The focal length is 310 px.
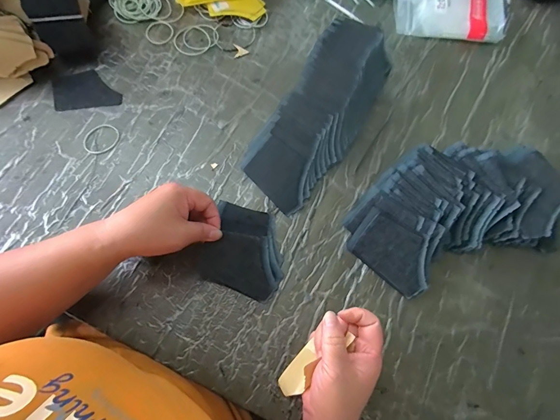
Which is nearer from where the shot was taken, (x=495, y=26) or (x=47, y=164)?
(x=47, y=164)

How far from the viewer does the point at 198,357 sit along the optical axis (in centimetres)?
35.6

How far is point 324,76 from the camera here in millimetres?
420

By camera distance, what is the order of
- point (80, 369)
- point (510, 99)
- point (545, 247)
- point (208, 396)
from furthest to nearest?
point (510, 99)
point (545, 247)
point (208, 396)
point (80, 369)

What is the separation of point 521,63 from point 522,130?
0.389ft

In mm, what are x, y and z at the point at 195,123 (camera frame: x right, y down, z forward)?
(-121, -124, 442)

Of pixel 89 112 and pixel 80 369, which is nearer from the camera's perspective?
pixel 80 369

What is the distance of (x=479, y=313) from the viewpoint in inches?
15.05

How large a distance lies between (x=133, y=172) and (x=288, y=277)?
0.252 meters

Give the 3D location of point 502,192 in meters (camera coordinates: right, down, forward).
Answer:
(0.274, -0.021, 0.378)

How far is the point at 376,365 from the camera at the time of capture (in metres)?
0.298

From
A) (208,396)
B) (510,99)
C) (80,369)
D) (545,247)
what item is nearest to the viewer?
(80,369)

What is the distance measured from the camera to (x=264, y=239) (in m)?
0.394

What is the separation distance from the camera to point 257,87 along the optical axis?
0.464 metres

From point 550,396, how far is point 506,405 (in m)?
0.056

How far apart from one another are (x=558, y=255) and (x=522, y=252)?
48mm

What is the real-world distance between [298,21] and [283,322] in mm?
454

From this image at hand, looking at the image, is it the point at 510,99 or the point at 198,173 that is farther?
the point at 510,99

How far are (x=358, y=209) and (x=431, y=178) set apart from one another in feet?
0.321

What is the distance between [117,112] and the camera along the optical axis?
437 mm

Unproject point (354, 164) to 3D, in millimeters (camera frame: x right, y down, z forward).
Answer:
(105, -65, 435)

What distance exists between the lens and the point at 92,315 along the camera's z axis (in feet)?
1.192

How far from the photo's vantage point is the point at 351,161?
0.436 metres
